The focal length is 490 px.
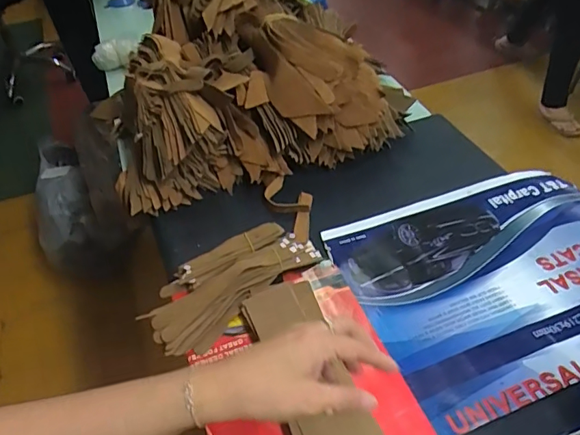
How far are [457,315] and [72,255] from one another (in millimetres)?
1227

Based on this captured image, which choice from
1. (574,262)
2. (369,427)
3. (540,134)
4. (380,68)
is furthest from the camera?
(540,134)

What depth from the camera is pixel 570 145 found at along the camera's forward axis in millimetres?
1875

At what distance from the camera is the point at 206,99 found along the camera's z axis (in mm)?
674

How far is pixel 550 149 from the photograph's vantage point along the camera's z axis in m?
1.866

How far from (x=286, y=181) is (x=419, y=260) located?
21.8cm

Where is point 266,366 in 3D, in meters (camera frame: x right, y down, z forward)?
(-0.016, 0.102, 0.337)

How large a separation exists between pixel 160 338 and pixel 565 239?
0.511 m

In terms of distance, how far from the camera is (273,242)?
608 millimetres

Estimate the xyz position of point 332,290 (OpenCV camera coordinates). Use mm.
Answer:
(51, 87, 586)

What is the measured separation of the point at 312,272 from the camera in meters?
0.601

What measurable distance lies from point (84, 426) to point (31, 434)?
0.113 feet

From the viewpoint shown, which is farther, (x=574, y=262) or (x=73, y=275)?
(x=73, y=275)

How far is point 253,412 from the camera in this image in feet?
1.089

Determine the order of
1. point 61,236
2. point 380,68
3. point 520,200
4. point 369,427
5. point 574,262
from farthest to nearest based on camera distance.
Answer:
point 61,236 > point 380,68 > point 520,200 > point 574,262 > point 369,427

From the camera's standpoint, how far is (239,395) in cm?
32.9

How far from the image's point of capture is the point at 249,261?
0.577 m

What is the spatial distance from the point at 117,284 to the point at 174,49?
923 millimetres

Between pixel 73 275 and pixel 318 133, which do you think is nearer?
pixel 318 133

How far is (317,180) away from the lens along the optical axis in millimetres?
715

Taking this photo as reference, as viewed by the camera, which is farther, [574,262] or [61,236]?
[61,236]

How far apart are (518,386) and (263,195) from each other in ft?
1.285

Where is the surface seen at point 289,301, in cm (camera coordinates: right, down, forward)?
(0.0, 9.9, 57.6)
